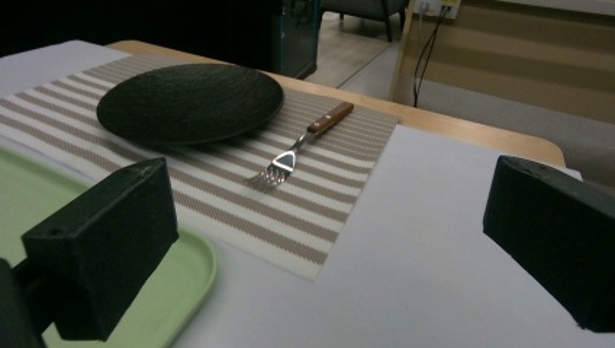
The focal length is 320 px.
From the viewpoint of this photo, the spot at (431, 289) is 0.213 m away.
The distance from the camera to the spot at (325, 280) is 0.215 m.
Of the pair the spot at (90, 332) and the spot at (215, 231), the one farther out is the spot at (215, 231).
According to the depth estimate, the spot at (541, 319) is 0.199 m from the camera.
